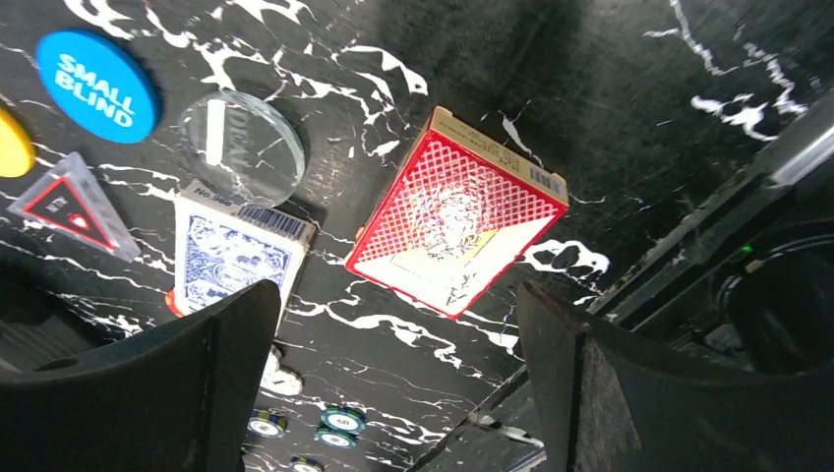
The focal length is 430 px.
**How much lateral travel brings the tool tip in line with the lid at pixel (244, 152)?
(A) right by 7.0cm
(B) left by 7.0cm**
B

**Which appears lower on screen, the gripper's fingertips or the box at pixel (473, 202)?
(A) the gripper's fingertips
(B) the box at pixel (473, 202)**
A

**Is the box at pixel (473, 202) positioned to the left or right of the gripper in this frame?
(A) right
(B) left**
A

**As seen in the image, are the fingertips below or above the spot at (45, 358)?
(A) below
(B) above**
B

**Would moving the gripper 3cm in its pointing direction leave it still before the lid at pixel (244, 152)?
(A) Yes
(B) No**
A

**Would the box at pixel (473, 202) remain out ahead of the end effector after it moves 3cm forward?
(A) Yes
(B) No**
A

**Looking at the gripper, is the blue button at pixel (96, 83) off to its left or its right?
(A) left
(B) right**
A

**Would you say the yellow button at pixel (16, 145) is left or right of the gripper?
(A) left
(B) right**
A

